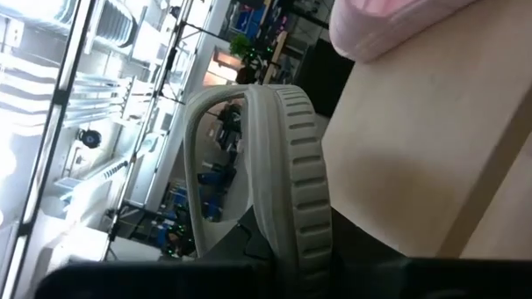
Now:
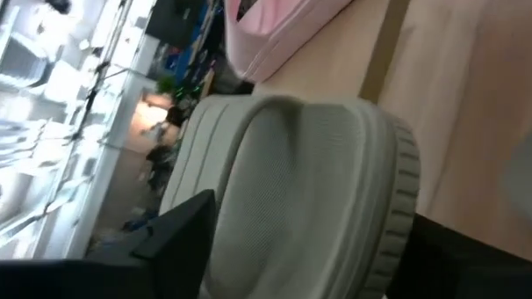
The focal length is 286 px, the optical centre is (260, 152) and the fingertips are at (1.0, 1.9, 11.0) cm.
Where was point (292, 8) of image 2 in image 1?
out of view
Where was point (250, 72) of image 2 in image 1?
[355, 52]
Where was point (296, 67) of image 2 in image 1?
[414, 52]
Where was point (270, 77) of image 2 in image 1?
[377, 59]
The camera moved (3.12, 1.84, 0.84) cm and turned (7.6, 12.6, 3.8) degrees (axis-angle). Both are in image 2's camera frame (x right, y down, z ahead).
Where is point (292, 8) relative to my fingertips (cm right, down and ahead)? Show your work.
Match in image 1: out of view, so can't triangulate
Depth by eye ≈ 19.4 cm
Right of the camera = (x - centre x) * depth / focal length = (292 - 260) * 19.4 / 286 = 2.2 cm
Down from the camera = (y - centre y) * depth / focal length = (8 - 152) * 19.4 / 286 = -9.8 cm
Offset = (right, down, depth) - fingertips = (2.2, -9.8, 19.4) - (1.0, 1.9, 11.0) = (1.2, -11.7, 8.4) cm
If I closed now, would that point be between the fingertips? no
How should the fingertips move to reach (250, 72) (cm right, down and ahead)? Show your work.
Match in image 1: (355, 52)
Lens distortion: small
With the camera's turn undone = (355, 52) rotated by (-7.6, -12.6, -3.8) degrees = (282, 93)
Shift in x = 282 - 250 = 32 px
Pixels from centre = 282 - 260 = 22 px
Depth = (focal length * move right - pixels from centre * move ahead) / shift = (286 * 3.12 - 22 * 0.84) / 32 = (892.32 - 18.48) / 32 = 873.84 / 32 = 27.3 cm
Right of the camera = (x - centre x) * depth / focal length = (250 - 260) * 27.3 / 286 = -1.0 cm
Down from the camera = (y - centre y) * depth / focal length = (72 - 152) * 27.3 / 286 = -7.6 cm
Offset = (right, down, depth) - fingertips = (-1.0, -7.6, 27.3) - (1.0, 1.9, 11.0) = (-2.0, -9.5, 16.3) cm
If I closed now, would that point be between the fingertips? no
